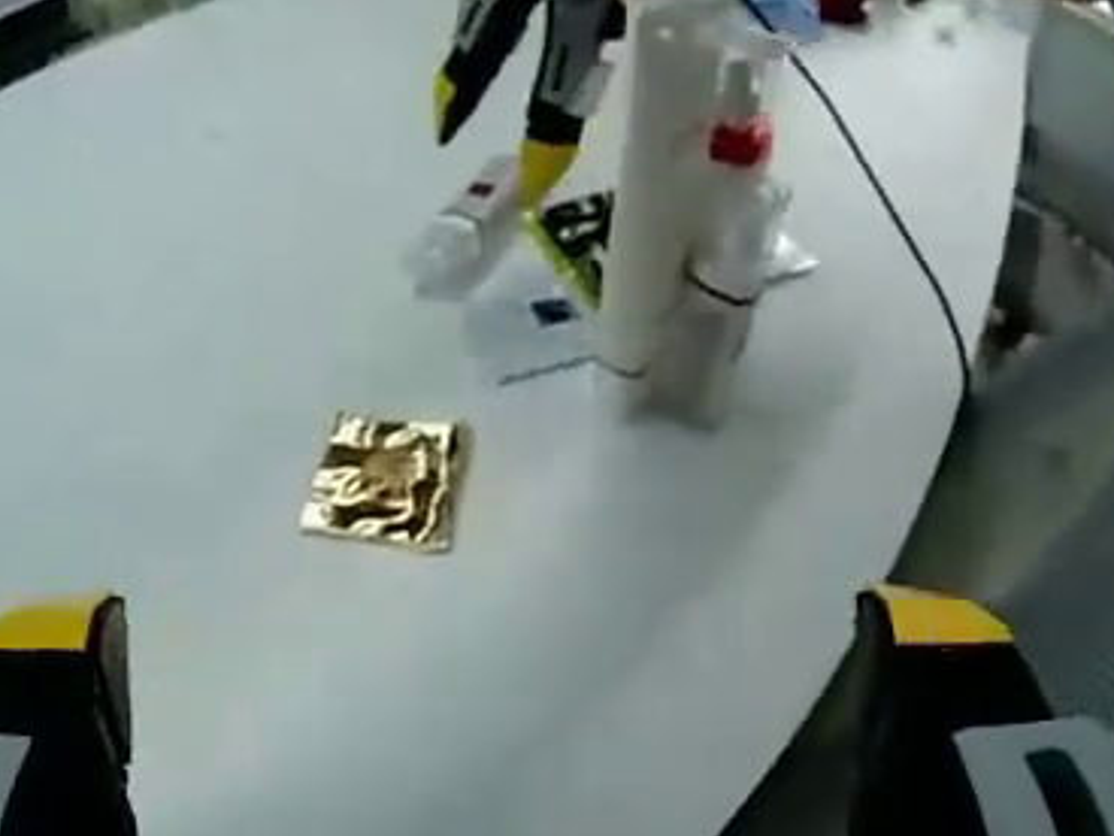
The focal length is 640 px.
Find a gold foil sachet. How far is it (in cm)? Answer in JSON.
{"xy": [385, 483], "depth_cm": 27.1}
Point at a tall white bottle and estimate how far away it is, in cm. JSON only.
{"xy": [664, 189], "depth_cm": 20.7}
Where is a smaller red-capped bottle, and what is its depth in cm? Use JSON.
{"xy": [725, 274], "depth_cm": 22.6}
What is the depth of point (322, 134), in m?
0.52
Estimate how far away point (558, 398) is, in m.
0.30
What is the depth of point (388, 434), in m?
0.29
